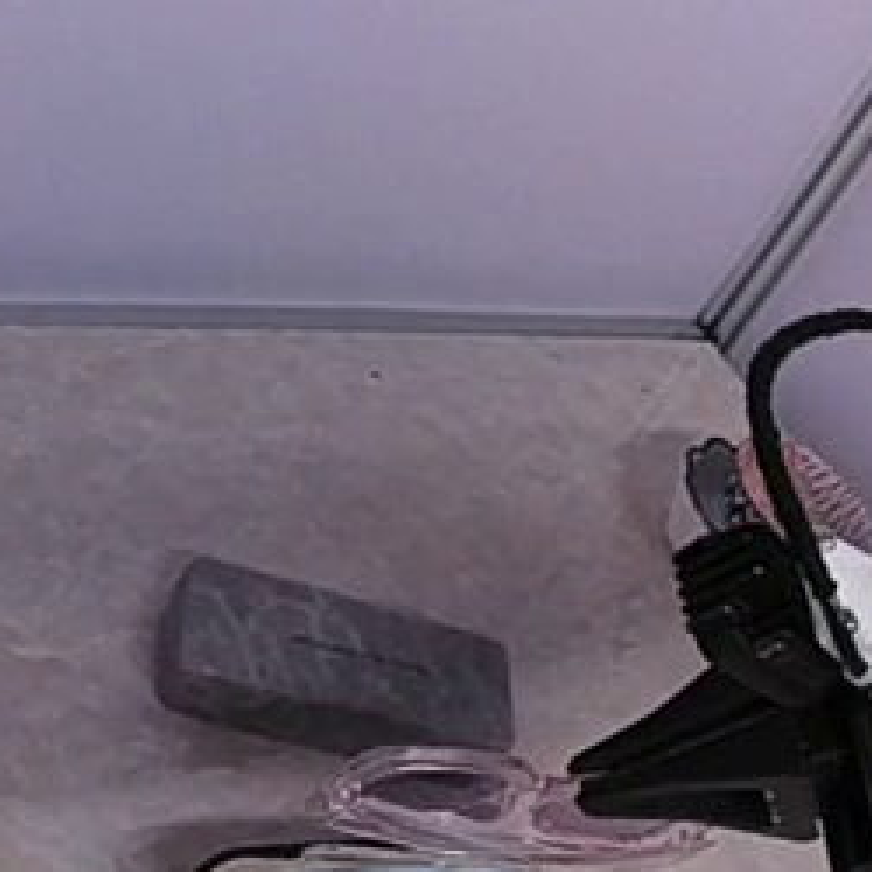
Suppose the photo fades out column by column, beginning on the right. Is the grey block seen at <271, 656> gone before the middle of the picture?
no
Once the photo is flipped top to bottom, which side of the frame holds the grey block seen at <271, 656>, left or right?
left
